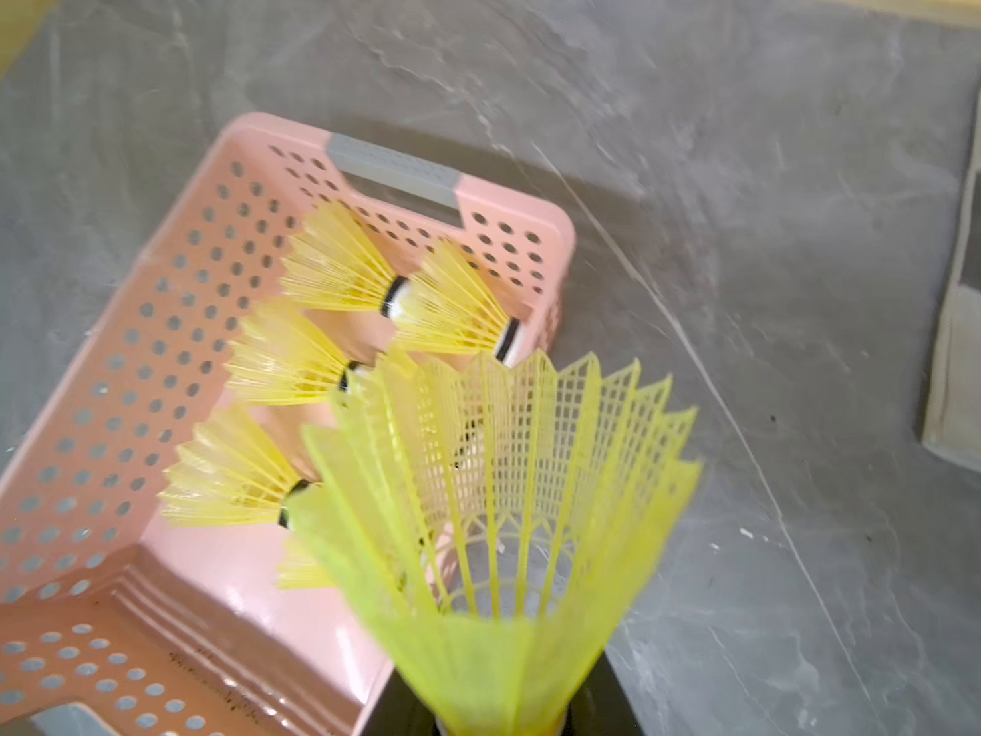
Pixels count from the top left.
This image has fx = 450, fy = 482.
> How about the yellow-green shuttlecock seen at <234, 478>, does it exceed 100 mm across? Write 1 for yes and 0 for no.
0
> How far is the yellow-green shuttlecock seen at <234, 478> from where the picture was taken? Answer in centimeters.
25.2
